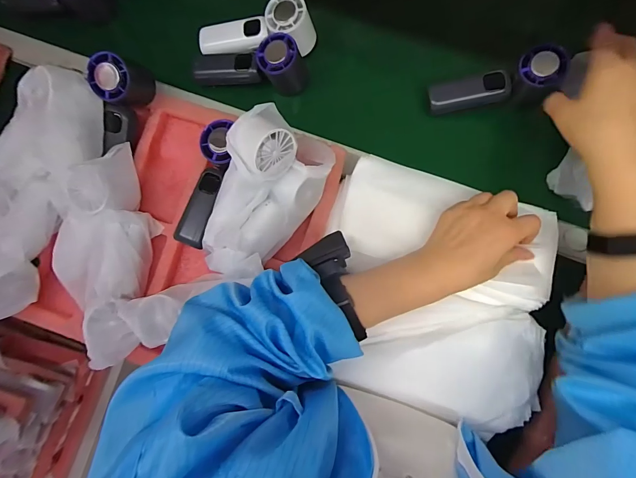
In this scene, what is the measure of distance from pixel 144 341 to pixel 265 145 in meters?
0.255

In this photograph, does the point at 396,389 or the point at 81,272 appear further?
the point at 81,272

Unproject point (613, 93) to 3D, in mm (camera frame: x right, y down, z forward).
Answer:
(268, -132, 304)

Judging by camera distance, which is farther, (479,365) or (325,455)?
(479,365)

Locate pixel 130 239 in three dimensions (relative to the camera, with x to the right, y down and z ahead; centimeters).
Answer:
(-22.4, 0.0, 40.2)

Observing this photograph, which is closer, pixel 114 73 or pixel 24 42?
pixel 114 73

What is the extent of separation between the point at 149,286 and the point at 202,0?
0.643 metres

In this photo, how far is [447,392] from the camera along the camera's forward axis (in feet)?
1.164

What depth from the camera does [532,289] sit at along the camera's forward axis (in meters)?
0.363

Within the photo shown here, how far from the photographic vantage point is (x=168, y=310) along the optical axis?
0.374 meters

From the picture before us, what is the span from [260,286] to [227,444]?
14.9 cm

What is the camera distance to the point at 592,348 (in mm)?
298

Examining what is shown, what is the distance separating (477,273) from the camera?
12.88 inches

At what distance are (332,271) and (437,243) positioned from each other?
0.109 metres

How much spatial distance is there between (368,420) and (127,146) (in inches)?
16.23

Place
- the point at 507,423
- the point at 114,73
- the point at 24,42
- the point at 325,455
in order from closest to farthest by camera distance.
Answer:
the point at 325,455
the point at 507,423
the point at 114,73
the point at 24,42

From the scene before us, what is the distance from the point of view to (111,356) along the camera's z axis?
36.4 cm

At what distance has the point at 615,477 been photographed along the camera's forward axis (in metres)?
0.232

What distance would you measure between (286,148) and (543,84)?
0.311m

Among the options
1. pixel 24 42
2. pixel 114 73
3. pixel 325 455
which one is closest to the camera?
pixel 325 455

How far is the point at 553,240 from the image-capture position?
38.6 cm

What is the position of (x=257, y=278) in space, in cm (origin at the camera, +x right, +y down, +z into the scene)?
(-6.2, 4.1, 34.3)

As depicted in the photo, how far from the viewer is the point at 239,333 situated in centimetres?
30.4
